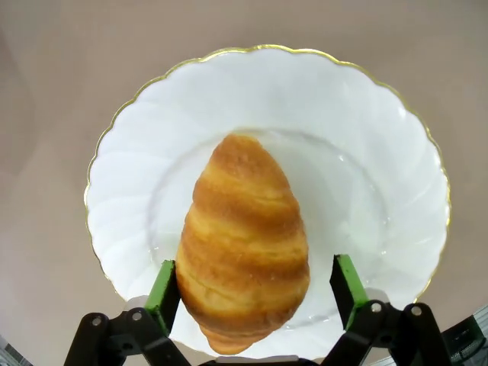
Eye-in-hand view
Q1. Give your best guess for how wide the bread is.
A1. Roughly 6.1cm.

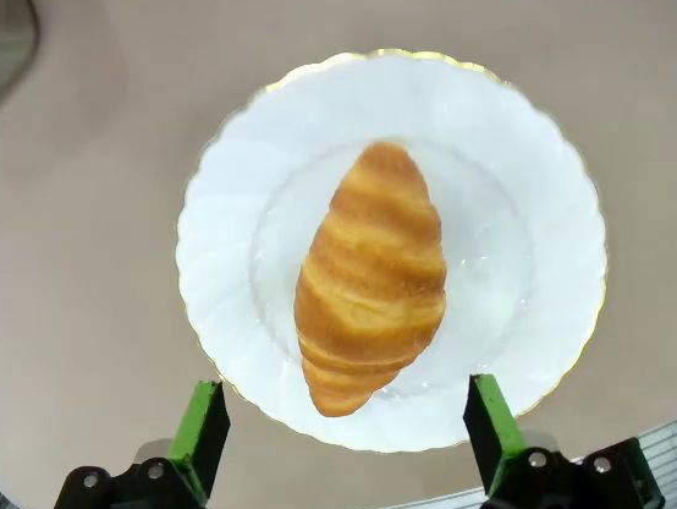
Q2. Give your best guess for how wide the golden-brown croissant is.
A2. Roughly 6.4cm.

